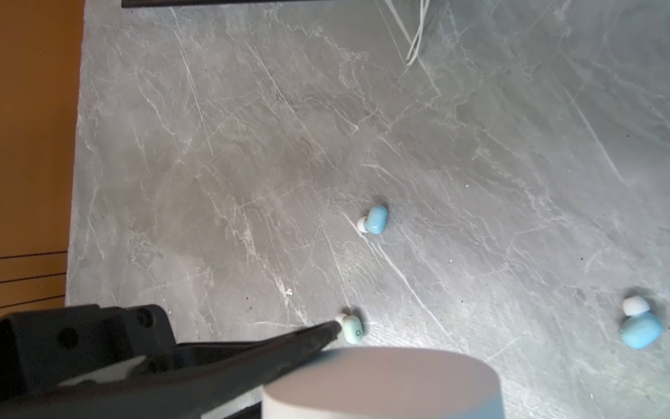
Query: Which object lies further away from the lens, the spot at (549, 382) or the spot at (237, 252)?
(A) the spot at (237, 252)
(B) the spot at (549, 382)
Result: (A)
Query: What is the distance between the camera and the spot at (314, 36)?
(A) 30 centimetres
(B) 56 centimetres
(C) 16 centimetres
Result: (A)
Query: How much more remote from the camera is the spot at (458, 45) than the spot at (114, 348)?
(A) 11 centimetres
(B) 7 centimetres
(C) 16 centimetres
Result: (A)
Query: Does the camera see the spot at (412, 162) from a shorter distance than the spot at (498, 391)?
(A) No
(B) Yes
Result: (A)
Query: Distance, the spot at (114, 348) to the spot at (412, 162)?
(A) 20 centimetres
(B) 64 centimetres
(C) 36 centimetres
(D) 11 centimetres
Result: (A)
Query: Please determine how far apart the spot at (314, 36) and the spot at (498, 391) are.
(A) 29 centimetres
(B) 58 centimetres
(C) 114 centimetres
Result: (A)
